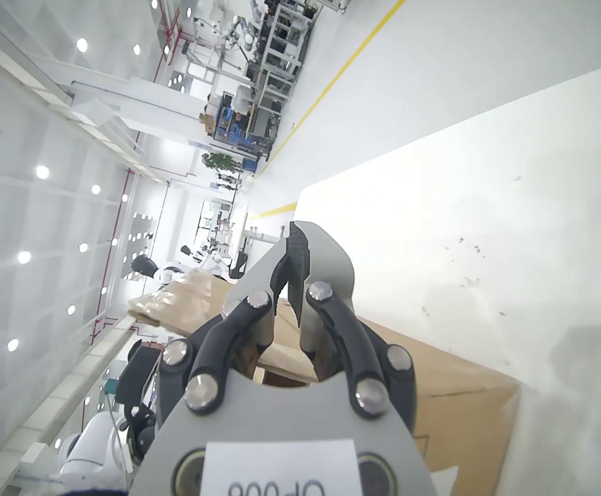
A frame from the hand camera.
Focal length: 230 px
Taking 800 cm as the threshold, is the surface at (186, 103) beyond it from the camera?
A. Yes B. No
B. No
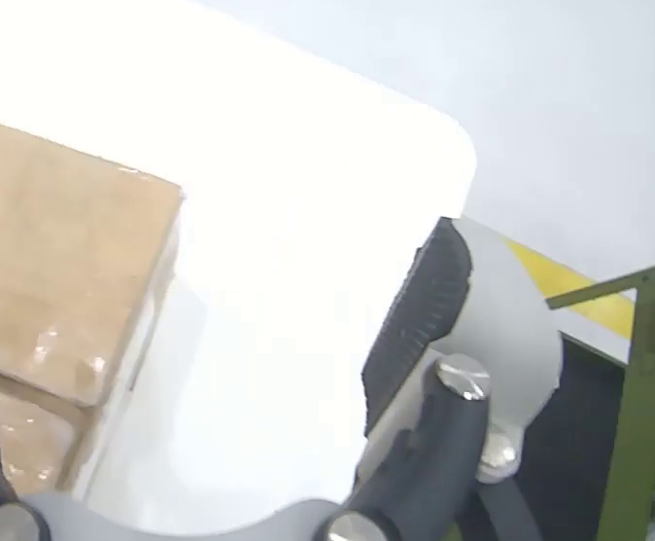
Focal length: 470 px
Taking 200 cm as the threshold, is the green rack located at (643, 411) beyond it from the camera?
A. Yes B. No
B. No
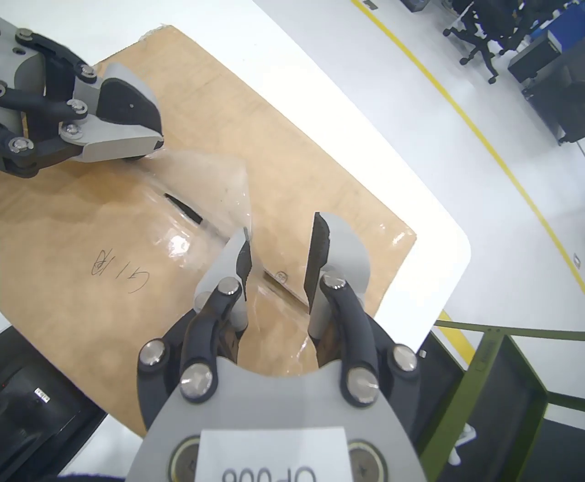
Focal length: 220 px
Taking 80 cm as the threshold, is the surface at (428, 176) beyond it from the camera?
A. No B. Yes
B. Yes
